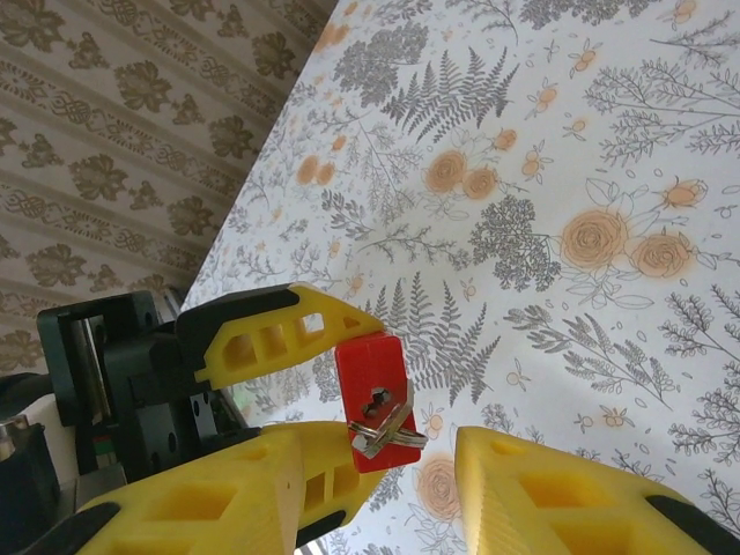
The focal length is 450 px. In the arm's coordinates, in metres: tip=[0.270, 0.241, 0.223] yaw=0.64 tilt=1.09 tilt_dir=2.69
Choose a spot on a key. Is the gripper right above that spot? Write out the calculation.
Key: pixel (387, 422)
Spot straight below the gripper: (643, 477)
Error right in the picture ≈ -0.023 m
Error up in the picture ≈ 0.012 m
Picture right, in the arm's axes = (cos(yaw), sin(yaw)) = (cos(0.64), sin(0.64)) = (0.802, 0.597)
Picture up, in the arm's axes = (-sin(yaw), cos(yaw)) = (-0.597, 0.802)
Move = error right × picture right + error up × picture up = -0.023 × (0.802, 0.597) + 0.012 × (-0.597, 0.802) = (-0.026, -0.004) m
New position = tip + move = (0.270, 0.241) + (-0.026, -0.004) = (0.244, 0.237) m
Distance to move = √((-0.026)² + (-0.004)²) = 0.026 m
Lined up (within 0.02 m)? 0.026 ≥ 0.02, so no
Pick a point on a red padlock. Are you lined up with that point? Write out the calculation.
Red padlock: pixel (372, 370)
Spot straight below the gripper: (643, 477)
Error right in the picture ≈ -0.024 m
Error up in the picture ≈ 0.027 m
Picture right, in the arm's axes = (cos(yaw), sin(yaw)) = (cos(0.64), sin(0.64)) = (0.802, 0.597)
Picture up, in the arm's axes = (-sin(yaw), cos(yaw)) = (-0.597, 0.802)
Move = error right × picture right + error up × picture up = -0.024 × (0.802, 0.597) + 0.027 × (-0.597, 0.802) = (-0.035, 0.007) m
New position = tip + move = (0.270, 0.241) + (-0.035, 0.007) = (0.235, 0.248) m
Distance to move = √((-0.035)² + 0.007²) = 0.036 m
Lined up (within 0.02 m)? 0.036 ≥ 0.02, so no
